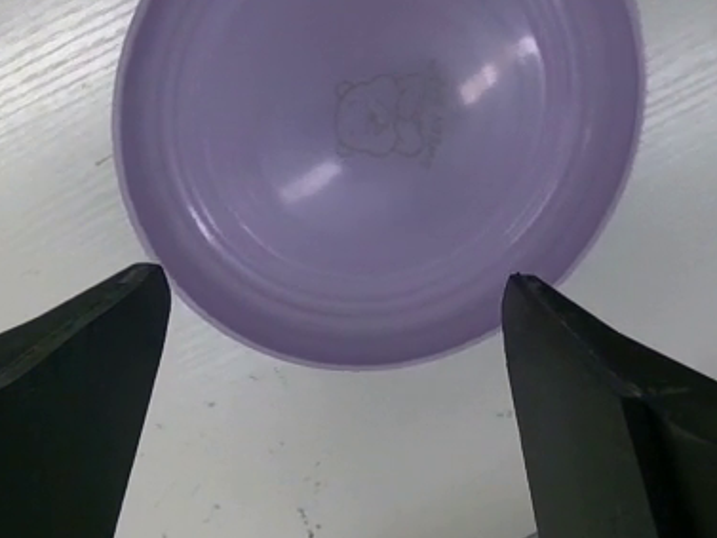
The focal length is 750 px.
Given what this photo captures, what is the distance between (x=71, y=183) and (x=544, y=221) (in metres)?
0.200

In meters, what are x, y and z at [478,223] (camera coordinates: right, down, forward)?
(0.050, -0.019, 0.309)

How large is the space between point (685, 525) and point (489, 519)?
375 mm

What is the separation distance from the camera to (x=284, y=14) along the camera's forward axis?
257mm

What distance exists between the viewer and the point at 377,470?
0.398 metres

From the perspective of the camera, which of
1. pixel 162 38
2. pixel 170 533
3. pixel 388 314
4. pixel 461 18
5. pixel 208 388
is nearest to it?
pixel 162 38

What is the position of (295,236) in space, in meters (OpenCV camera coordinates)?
(-0.024, -0.013, 0.292)

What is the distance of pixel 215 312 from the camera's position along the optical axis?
0.925 ft

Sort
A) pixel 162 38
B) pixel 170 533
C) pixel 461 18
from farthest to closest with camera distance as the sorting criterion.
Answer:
pixel 170 533 > pixel 461 18 > pixel 162 38

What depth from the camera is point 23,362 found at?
0.096 metres

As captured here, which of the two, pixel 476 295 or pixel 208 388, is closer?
pixel 476 295

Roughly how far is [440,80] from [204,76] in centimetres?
8.8

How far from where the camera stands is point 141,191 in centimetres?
25.9

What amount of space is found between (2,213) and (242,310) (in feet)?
0.383

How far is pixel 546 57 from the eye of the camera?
0.926 feet

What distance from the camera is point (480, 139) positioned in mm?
294

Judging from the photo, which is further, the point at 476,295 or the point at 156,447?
the point at 156,447

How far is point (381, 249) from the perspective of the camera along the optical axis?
0.304m

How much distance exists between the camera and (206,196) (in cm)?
27.4

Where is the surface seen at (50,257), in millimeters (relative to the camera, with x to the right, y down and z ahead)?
(-134, -5, 325)

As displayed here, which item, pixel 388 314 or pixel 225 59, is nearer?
pixel 225 59

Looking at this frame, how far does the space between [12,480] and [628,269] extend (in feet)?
1.072

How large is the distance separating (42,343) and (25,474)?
0.017 m
